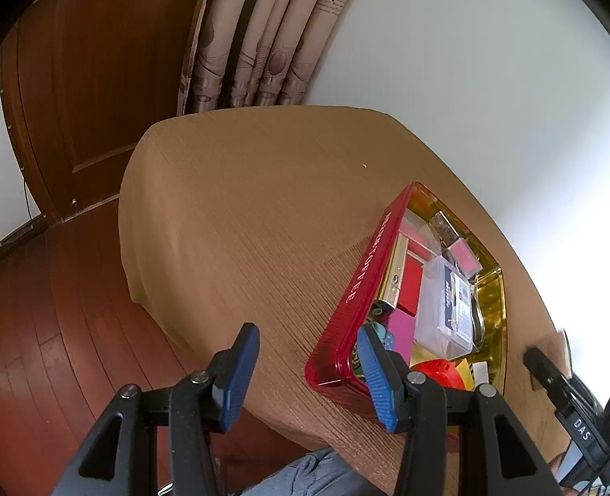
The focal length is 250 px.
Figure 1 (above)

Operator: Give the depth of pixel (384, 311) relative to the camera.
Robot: 18.1 cm
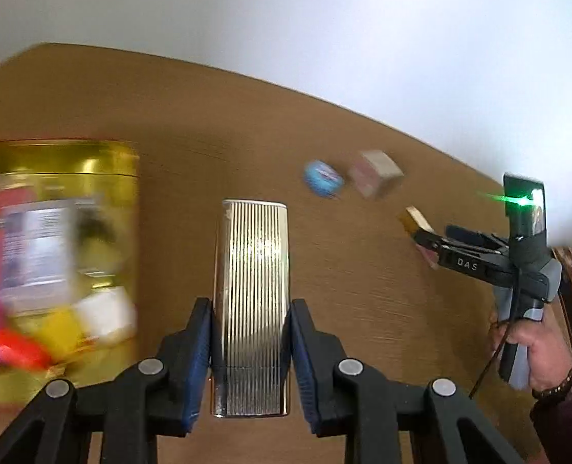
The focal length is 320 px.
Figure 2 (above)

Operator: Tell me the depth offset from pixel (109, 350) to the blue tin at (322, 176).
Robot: 16.5 cm
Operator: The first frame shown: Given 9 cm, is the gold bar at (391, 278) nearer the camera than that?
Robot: No
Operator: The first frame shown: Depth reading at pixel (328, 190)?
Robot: 27.8 cm
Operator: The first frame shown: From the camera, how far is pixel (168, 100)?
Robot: 58.8 cm
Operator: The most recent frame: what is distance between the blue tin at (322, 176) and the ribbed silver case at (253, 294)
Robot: 26.8 cm
